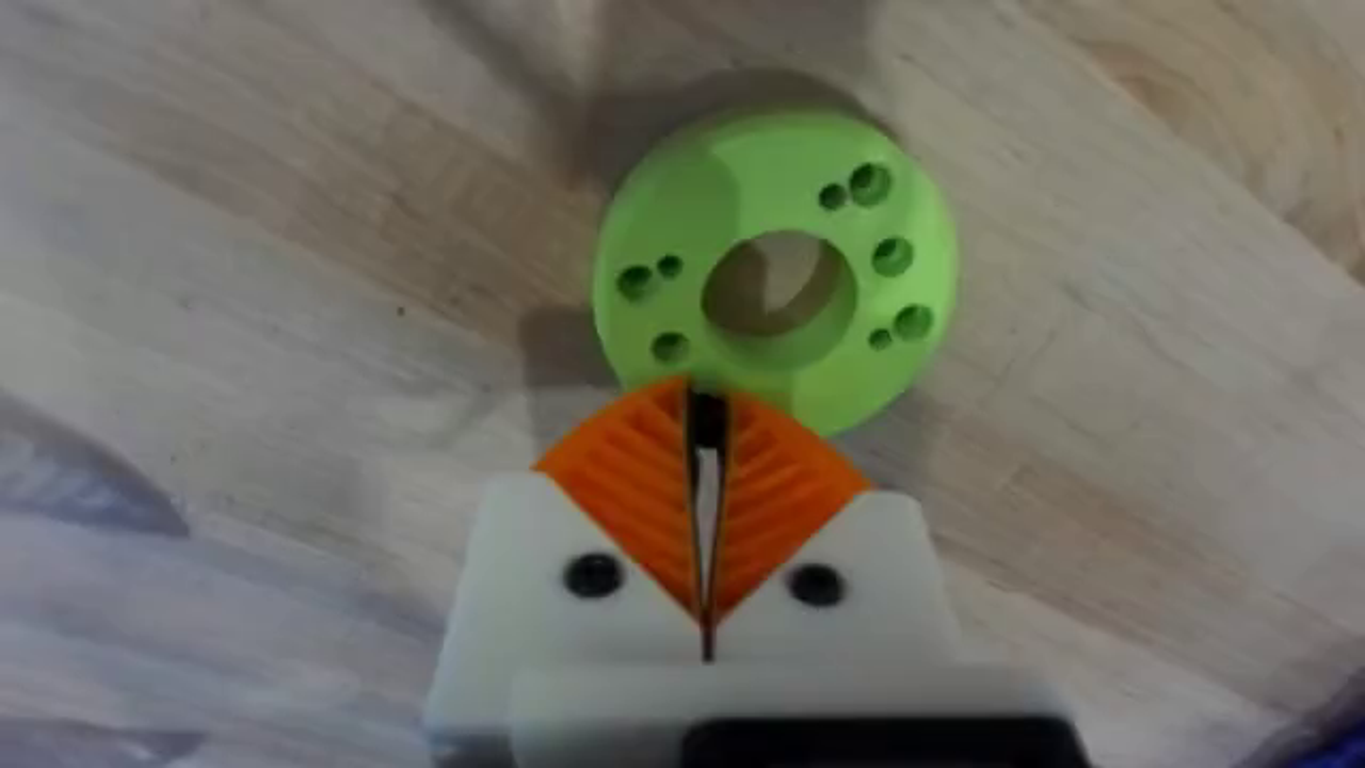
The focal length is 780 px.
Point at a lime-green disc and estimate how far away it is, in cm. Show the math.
Position in the image: (775, 171)
Edge pixels: (605, 219), (952, 302)
Size in the image = √((952 − 605)² + (302 − 219)²) = 357 px
Actual size ≈ 8.6 cm
Depth = focal length × actual size / size in the image = 780 × 8.6 / 357 = 18.8 cm
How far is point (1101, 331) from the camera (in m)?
0.221
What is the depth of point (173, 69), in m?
0.169
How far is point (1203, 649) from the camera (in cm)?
29.1
